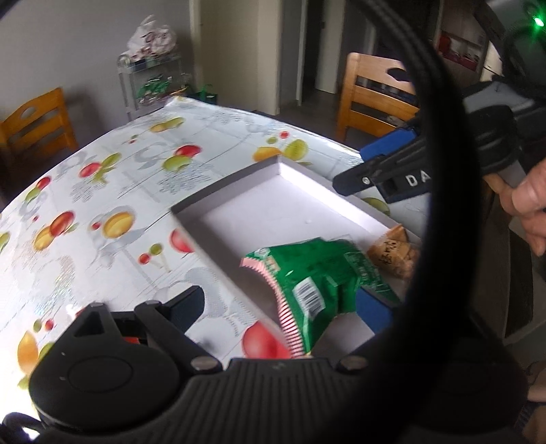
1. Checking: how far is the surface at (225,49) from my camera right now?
165.6 centimeters
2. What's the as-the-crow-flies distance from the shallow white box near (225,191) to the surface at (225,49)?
196.1 centimeters
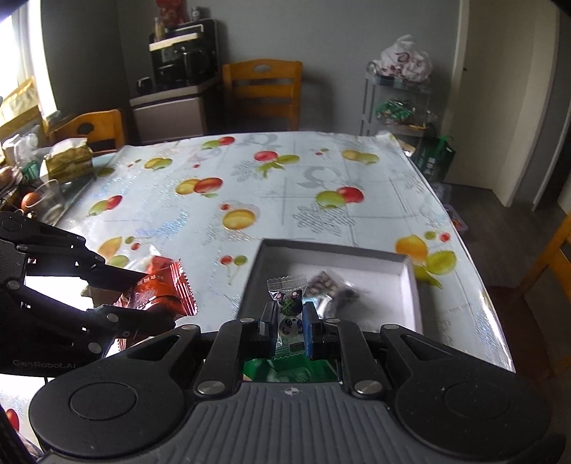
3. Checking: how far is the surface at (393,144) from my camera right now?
60.1 centimeters
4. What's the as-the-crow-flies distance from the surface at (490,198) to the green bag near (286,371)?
239.5 centimeters
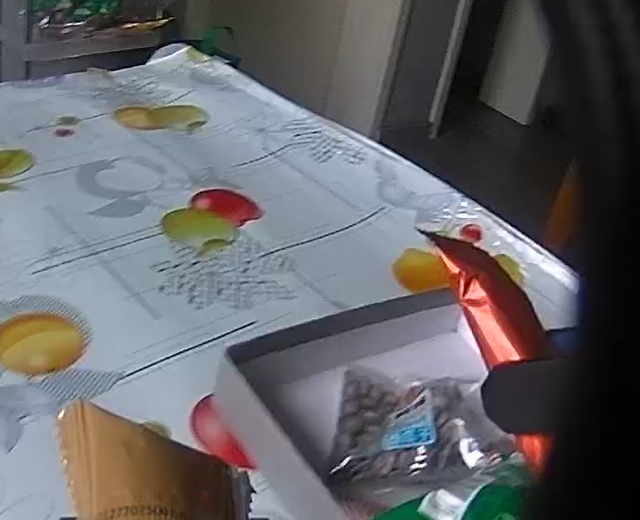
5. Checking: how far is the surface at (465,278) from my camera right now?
20.0 centimeters
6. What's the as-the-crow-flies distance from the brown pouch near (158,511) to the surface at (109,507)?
1.0 centimeters
